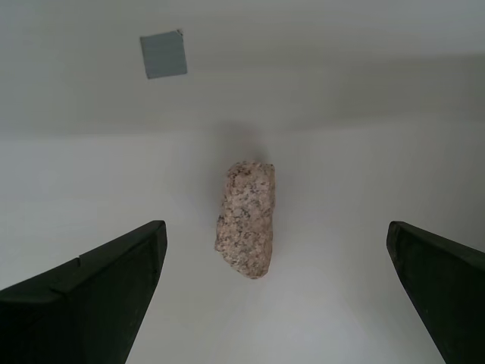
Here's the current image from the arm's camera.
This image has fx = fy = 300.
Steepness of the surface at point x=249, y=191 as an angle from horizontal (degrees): 27
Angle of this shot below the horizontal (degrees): 82
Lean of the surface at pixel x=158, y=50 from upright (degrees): 90
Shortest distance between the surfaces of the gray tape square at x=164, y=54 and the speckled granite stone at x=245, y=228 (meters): 0.06
